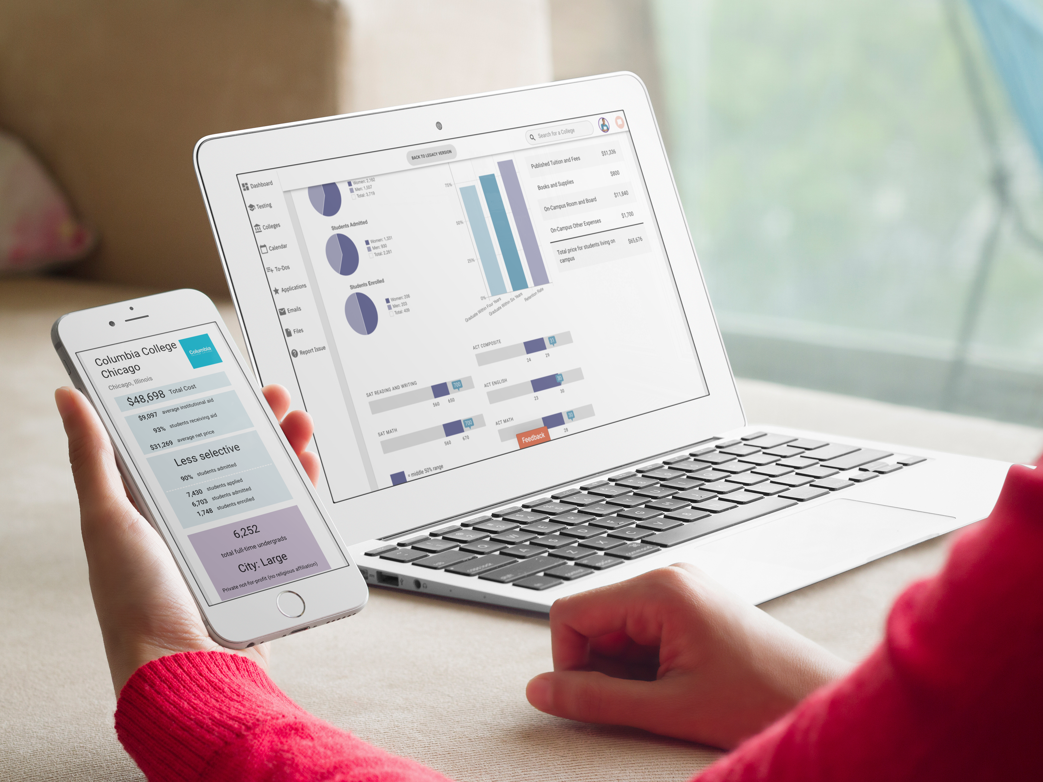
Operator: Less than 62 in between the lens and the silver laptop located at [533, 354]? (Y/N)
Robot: Y.
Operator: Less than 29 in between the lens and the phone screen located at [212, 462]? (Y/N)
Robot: Y.
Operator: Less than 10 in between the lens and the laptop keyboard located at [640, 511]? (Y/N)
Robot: N.
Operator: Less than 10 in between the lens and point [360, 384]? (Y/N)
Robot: N.
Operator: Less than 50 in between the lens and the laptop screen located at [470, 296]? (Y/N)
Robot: Y.
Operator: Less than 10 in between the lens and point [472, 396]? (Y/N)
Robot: N.
